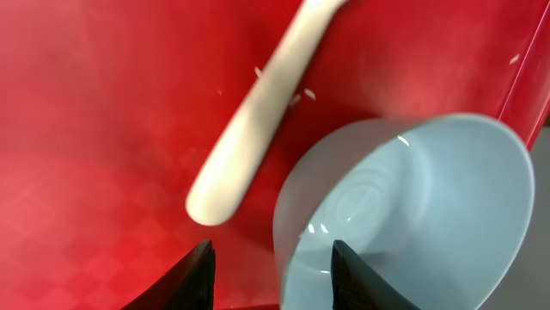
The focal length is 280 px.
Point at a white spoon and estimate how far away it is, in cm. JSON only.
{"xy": [228, 171], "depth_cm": 11.7}
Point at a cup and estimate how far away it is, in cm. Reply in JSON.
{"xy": [411, 189], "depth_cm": 15.7}
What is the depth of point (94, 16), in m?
0.093
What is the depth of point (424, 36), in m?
0.133
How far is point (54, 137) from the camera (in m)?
0.101
